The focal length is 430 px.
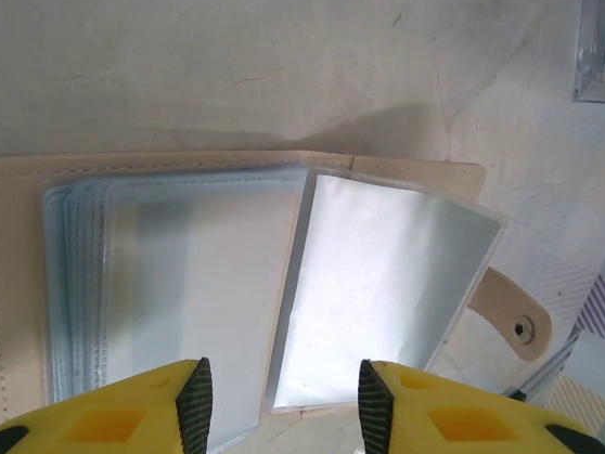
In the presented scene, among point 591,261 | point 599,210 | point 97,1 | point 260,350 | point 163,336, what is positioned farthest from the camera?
point 591,261

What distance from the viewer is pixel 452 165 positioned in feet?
0.51

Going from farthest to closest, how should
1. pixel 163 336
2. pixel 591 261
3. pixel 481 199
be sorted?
pixel 591 261
pixel 481 199
pixel 163 336

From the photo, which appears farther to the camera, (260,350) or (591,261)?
(591,261)

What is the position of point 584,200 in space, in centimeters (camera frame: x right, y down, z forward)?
(24.8, -2.3, 38.3)

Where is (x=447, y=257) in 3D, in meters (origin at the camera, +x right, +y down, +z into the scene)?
(0.050, 0.011, 0.151)

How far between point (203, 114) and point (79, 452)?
76mm

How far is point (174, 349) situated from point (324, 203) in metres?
0.06

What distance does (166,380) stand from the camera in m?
0.08

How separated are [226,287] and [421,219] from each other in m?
0.07

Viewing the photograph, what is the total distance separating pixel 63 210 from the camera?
0.273 feet

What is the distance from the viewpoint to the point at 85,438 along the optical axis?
2.53 inches

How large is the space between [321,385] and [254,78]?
11.5 centimetres

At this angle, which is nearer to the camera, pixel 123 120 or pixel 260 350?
pixel 123 120

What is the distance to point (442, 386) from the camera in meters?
0.08

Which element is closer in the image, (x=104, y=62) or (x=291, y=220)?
(x=104, y=62)

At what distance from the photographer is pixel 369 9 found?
0.13m

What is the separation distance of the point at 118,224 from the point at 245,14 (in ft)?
0.19

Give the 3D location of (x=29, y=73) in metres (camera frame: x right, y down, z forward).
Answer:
(-0.051, -0.029, 0.077)

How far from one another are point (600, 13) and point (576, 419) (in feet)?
2.22

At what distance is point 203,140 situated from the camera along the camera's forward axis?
0.352 ft

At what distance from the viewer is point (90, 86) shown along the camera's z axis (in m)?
0.09

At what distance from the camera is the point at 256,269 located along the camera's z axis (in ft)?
0.40
